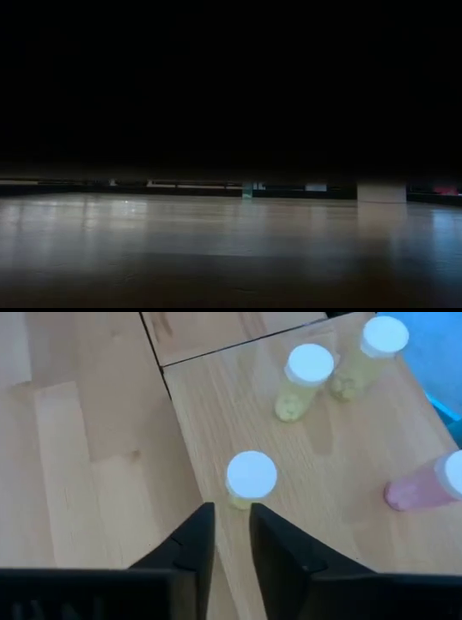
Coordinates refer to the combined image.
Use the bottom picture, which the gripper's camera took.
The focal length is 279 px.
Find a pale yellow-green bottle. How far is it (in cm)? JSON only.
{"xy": [251, 478], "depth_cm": 14.6}
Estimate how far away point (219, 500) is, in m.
0.206
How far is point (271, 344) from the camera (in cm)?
24.3
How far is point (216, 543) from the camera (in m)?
0.197
